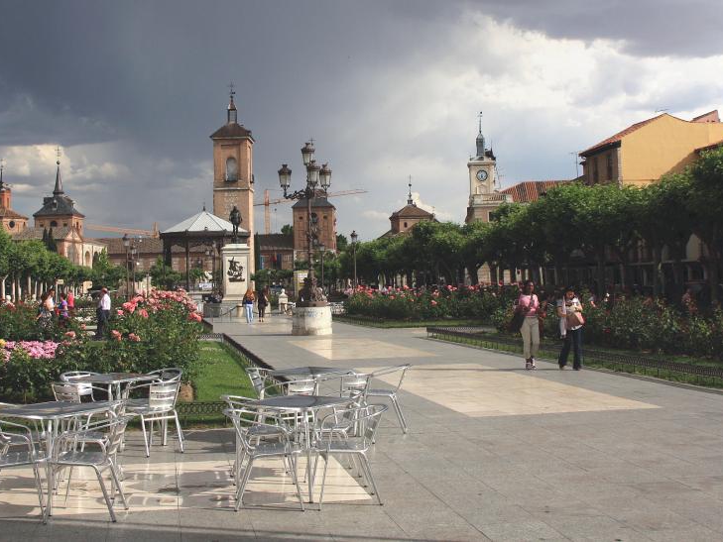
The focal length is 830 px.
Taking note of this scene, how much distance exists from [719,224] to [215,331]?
17.8m

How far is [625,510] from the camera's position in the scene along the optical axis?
5.81 meters

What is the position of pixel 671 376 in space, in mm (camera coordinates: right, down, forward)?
(5127, 1738, 13856)

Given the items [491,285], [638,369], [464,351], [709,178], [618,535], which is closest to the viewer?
[618,535]

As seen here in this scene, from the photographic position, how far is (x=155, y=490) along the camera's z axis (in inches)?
260

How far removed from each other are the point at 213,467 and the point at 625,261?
35289mm

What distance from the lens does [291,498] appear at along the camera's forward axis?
6328mm

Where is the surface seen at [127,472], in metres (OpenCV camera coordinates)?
(-2.08, 1.79, 7.31)

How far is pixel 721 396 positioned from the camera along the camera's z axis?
1156 centimetres

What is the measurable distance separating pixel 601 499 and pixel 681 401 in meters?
5.63

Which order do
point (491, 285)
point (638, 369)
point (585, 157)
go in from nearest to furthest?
point (638, 369)
point (491, 285)
point (585, 157)

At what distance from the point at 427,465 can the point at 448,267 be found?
56.9 meters

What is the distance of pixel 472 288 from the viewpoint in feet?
115

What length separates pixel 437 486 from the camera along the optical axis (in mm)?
6643

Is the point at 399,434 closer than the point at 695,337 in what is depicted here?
Yes

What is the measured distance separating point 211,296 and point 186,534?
4557 centimetres

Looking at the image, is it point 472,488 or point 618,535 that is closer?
point 618,535

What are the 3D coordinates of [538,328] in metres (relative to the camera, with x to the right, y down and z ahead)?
(3.31, 1.08, 15.69)

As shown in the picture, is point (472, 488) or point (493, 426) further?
point (493, 426)

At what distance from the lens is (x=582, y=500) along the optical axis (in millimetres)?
6094

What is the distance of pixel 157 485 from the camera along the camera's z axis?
6.81 meters

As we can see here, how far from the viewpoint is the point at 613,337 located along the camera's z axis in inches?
763

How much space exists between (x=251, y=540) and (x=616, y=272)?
67349mm
